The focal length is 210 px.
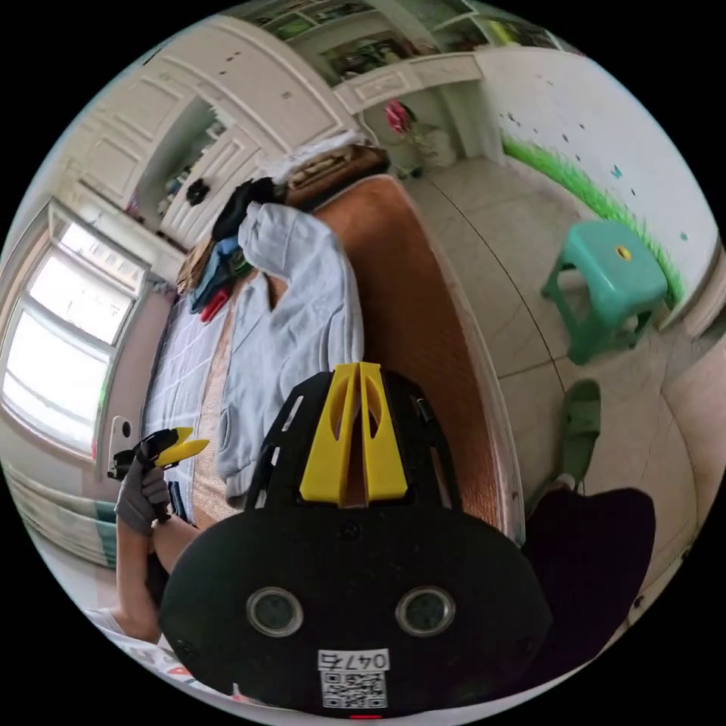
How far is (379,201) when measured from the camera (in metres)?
0.42

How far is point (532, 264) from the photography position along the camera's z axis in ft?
2.17

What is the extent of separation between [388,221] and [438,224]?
875 millimetres

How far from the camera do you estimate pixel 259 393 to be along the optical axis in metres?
0.35

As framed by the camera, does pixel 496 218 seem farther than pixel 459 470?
Yes

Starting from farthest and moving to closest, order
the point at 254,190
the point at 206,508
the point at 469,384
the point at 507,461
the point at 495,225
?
the point at 495,225
the point at 254,190
the point at 206,508
the point at 469,384
the point at 507,461

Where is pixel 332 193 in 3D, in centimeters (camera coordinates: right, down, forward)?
(-9.6, -55.1, 53.9)

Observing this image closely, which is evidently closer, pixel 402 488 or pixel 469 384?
pixel 402 488

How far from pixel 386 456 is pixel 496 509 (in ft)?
0.49

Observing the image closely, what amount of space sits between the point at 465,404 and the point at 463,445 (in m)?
0.04

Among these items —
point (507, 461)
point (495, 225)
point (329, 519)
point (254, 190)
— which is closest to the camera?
point (329, 519)

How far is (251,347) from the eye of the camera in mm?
431

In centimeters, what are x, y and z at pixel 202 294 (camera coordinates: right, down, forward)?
(-61.7, -27.9, 65.0)

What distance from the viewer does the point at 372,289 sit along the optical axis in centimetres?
30.5

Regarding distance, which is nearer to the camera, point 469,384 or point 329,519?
point 329,519

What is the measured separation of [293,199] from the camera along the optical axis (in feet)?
1.73

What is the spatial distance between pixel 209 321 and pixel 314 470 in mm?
945

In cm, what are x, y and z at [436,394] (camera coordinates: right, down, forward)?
(7.4, 2.7, 20.2)

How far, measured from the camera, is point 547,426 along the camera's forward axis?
0.48m

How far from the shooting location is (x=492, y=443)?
0.525 ft

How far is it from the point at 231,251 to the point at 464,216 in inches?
45.56

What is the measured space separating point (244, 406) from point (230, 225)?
2.052ft

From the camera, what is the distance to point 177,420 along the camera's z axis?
23.95 inches
